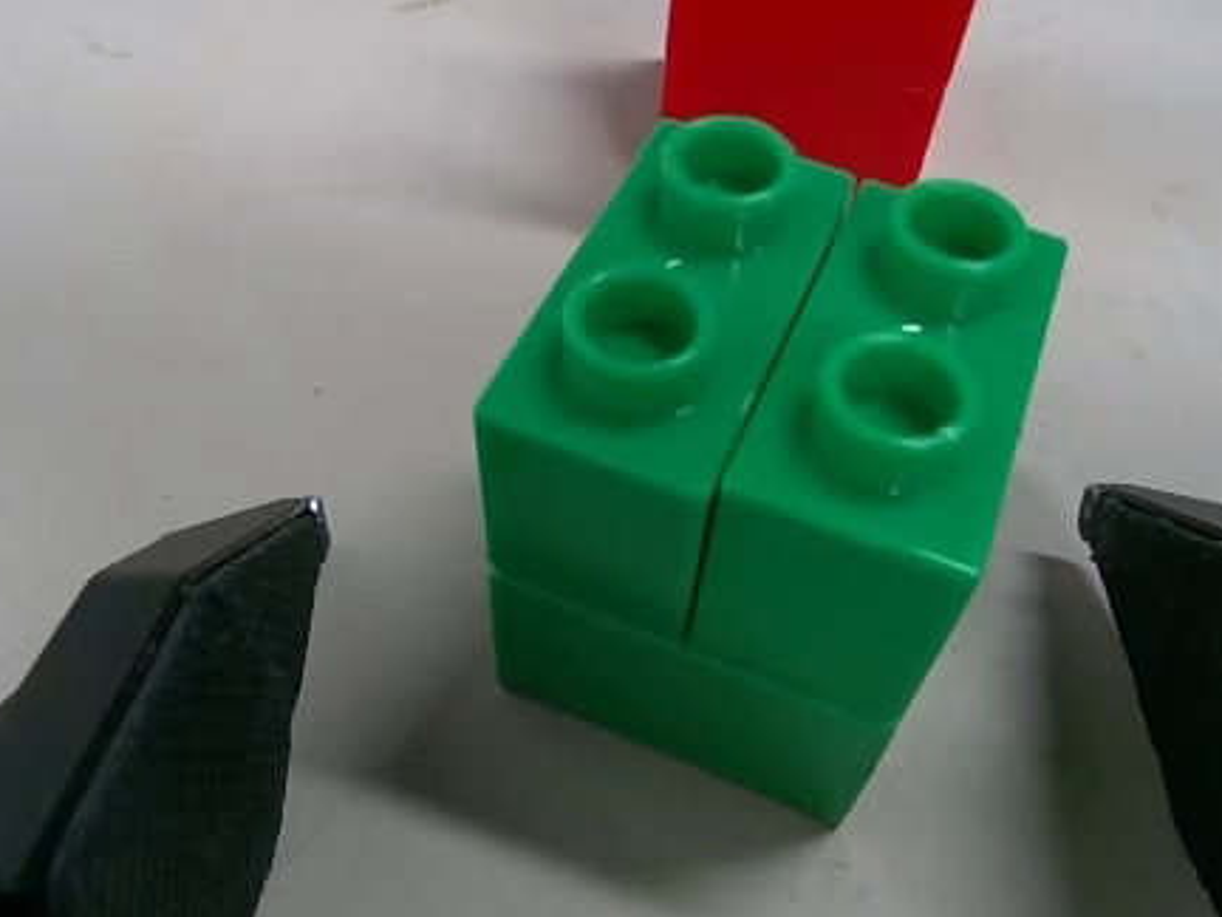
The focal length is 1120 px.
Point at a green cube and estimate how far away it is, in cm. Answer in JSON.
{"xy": [612, 417], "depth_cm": 6.9}
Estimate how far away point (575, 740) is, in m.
0.09
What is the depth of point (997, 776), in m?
0.09
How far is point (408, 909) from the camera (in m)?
0.08
